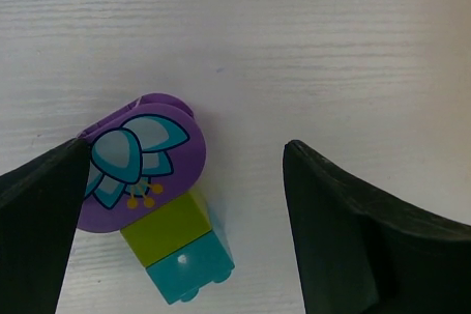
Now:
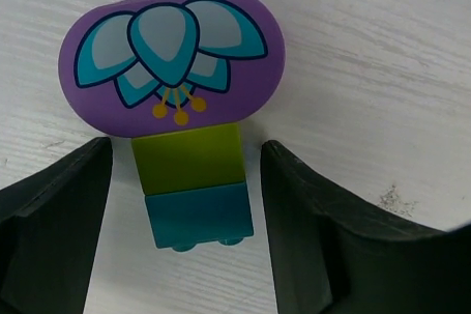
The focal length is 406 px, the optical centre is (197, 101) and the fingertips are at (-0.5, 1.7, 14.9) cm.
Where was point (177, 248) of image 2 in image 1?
[184, 298]
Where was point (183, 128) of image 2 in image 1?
[153, 209]
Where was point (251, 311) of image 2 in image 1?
out of view
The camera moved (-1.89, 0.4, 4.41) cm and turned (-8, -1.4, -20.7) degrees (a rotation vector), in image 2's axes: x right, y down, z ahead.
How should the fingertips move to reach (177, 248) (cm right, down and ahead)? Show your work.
In image 1: (184, 298)
Lens distortion: small
With the camera's turn undone = (184, 298) rotated by (8, 1.4, 20.7) degrees = (139, 218)
Disparity in x = 139 − 177 = -38 px
Pixels from centre = 139 − 197 = -58 px
Depth = (focal length × move right − pixels from centre × move ahead) ÷ disparity = (406 × (-1.89) − (-58) × 4.41) ÷ (-38) = (-767.34 − (-255.78)) ÷ (-38) = -511.56 ÷ (-38) = 13.5 cm
Right of the camera = (x − centre x) × depth ÷ focal length = (177 − 197) × 13.5 ÷ 406 = -0.7 cm
Down from the camera = (y − centre y) × depth ÷ focal length = (248 − 101) × 13.5 ÷ 406 = 4.9 cm
From the fingertips = (right, down, depth) − fingertips = (-0.7, 4.9, 13.5) − (-0.5, 1.7, 14.9) = (-0.2, 3.2, -1.4) cm
Would closing now pinch that exact spot? maybe
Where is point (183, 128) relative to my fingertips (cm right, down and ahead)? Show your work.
In image 1: (153, 209)
Lens distortion: small
With the camera's turn undone = (153, 209) rotated by (8, 1.4, 20.7) degrees = (139, 131)
Disparity in x = 139 − 183 = -44 px
Pixels from centre = 139 − 197 = -58 px
Depth = (focal length × move right − pixels from centre × move ahead) ÷ disparity = (406 × (-1.89) − (-58) × 4.41) ÷ (-44) = (-767.34 − (-255.78)) ÷ (-44) = -511.56 ÷ (-44) = 11.6 cm
Right of the camera = (x − centre x) × depth ÷ focal length = (183 − 197) × 11.6 ÷ 406 = -0.4 cm
Down from the camera = (y − centre y) × depth ÷ focal length = (128 − 101) × 11.6 ÷ 406 = 0.8 cm
From the fingertips = (right, down, depth) − fingertips = (-0.4, 0.8, 11.6) − (-0.5, 1.7, 14.9) = (0.1, -0.9, -3.3) cm
Would closing now pinch that exact spot? no
